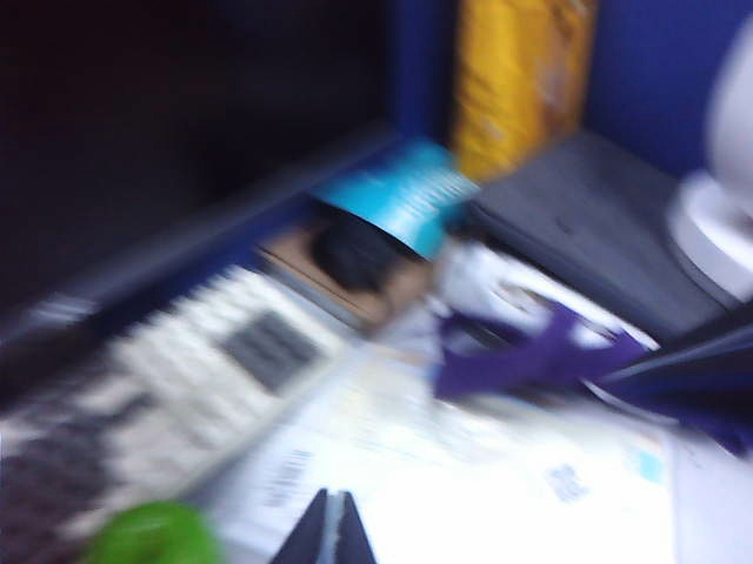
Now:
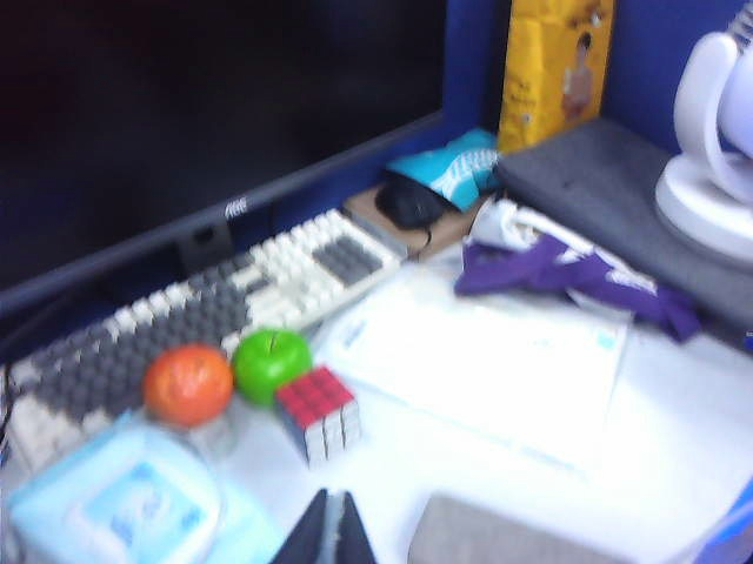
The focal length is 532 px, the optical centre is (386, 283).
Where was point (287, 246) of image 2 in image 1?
[178, 333]
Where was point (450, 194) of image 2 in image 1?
[407, 237]
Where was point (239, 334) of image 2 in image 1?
[101, 511]
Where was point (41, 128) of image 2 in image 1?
out of view
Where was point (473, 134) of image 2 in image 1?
[421, 148]
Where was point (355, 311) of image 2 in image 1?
[287, 436]
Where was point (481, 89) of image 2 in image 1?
[434, 94]
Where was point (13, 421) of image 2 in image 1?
out of view
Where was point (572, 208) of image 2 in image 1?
[579, 262]
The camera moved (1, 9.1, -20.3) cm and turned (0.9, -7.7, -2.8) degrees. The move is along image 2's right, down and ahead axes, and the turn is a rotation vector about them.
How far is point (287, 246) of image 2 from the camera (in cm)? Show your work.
Match in image 1: (178, 333)
Lens distortion: small
Without the rotation = (178, 333) rotated by (-0.9, 7.7, 2.8) degrees = (254, 331)
Disparity in y = 331 - 246 = 85 px
Pixels from centre = 331 - 283 = 48 px
Depth = (focal length × move down - pixels from centre × move ahead) / disparity = (532 × 9.1 - 48 × (-20.3)) / 85 = (4841.2 - (-974.4)) / 85 = 5815.6 / 85 = 68.4 cm
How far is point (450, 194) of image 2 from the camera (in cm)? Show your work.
Match in image 1: (407, 237)
Lens distortion: small
Without the rotation = (407, 237) rotated by (-0.9, 7.7, 2.8) degrees = (481, 248)
Disparity in y = 248 - 194 = 54 px
Pixels from centre = 248 - 283 = -35 px
Depth = (focal length × move down - pixels from centre × move ahead) / disparity = (532 × 9.1 - (-35) × (-20.3)) / 54 = (4841.2 - 710.5) / 54 = 4130.7 / 54 = 76.5 cm
